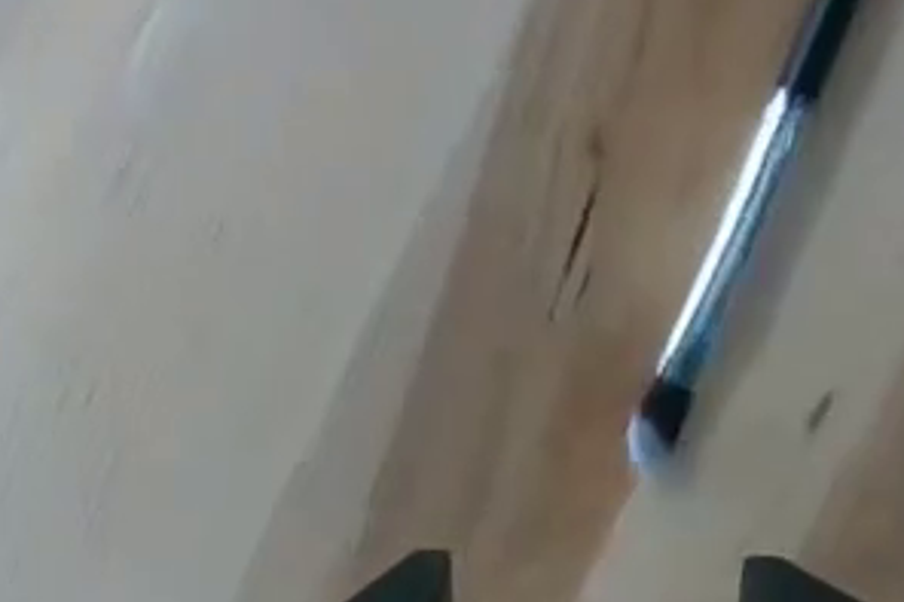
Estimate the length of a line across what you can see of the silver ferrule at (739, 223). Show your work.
Physical size: about 4.3 cm
Edge pixels: (674, 380), (792, 98)
Size in the image = sqrt((792 - 674)^2 + (380 - 98)^2) = 306 px
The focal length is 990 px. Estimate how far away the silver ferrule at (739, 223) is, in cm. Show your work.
Distance from the camera = focal length * physical size / size in the image = 990 * 4.3 / 306 = 13.9 cm
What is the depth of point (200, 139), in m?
0.141
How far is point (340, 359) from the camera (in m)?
0.142
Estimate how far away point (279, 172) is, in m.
0.141
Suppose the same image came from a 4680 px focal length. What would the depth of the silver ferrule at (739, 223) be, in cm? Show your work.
Distance from the camera = focal length * physical size / size in the image = 4680 * 4.3 / 306 = 65.8 cm
